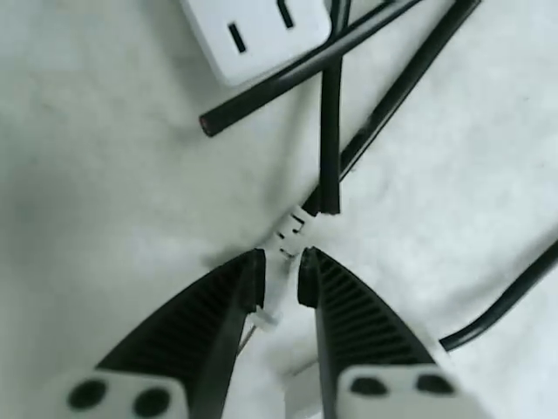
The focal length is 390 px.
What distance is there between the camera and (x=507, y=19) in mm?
98

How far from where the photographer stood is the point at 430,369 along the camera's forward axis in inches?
3.10

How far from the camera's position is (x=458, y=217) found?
0.392ft

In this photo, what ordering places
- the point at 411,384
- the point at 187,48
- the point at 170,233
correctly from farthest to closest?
the point at 170,233, the point at 187,48, the point at 411,384

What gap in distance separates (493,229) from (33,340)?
16.7 cm

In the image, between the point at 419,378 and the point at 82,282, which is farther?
the point at 82,282

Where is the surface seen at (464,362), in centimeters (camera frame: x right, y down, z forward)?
(6.6, 5.5, 13.8)

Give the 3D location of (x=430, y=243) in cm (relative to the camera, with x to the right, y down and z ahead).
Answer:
(4.8, 1.2, 12.3)

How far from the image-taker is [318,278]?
114mm

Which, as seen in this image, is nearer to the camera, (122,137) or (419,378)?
(419,378)

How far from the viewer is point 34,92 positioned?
0.117m

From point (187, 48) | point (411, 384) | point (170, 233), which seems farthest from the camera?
point (170, 233)

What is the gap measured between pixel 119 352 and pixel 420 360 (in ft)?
0.211

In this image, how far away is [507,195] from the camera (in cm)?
11.6

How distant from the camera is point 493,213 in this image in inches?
4.64

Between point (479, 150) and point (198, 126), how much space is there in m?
0.080

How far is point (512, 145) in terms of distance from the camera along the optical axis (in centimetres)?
11.0

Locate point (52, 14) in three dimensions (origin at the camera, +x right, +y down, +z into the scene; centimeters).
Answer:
(-6.1, -5.2, 10.9)

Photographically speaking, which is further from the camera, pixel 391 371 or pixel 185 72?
pixel 185 72

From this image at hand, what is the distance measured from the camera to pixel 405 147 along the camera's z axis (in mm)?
113

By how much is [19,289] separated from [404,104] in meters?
0.145

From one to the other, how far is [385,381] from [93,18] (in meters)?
0.114

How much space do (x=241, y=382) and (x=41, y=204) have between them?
95 mm
